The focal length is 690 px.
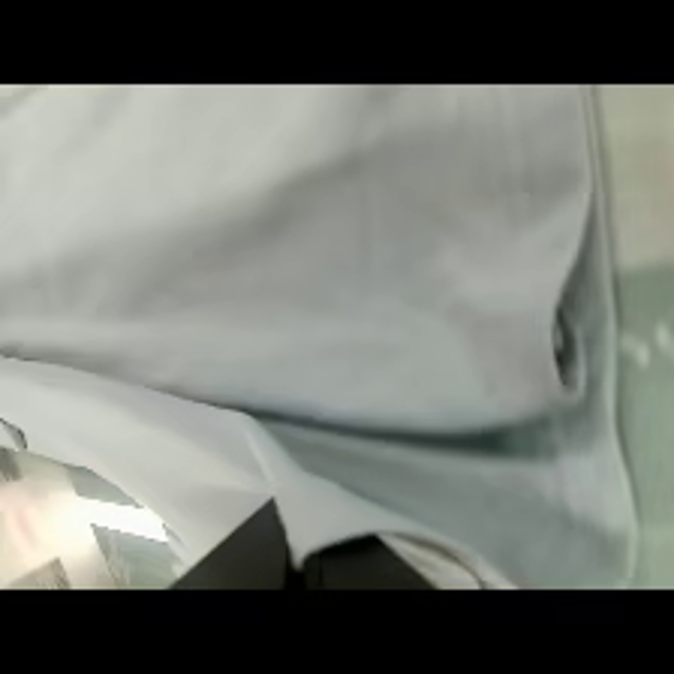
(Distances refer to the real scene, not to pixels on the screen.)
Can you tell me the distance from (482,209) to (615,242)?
39mm

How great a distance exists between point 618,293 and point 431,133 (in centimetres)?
7.0

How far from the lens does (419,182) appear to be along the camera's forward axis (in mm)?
211

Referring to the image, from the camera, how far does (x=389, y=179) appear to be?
217 millimetres

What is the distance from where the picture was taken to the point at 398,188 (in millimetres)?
216

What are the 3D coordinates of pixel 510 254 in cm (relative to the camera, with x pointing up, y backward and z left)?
(3.5, -20.1, -6.3)

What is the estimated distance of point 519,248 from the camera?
0.650ft

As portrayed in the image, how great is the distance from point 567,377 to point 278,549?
10.6 centimetres

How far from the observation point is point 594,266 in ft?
0.603

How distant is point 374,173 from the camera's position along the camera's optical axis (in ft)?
0.719

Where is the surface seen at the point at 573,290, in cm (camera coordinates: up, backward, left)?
(2.3, -19.1, -7.8)

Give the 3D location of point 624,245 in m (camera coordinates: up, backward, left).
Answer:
(0.033, -0.177, -0.085)

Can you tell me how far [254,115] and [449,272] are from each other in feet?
0.302

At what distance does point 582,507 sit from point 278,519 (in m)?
0.102

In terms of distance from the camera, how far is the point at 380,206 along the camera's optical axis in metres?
0.223

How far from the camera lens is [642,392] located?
0.613 ft

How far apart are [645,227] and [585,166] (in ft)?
0.070

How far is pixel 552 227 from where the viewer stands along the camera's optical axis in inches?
7.42
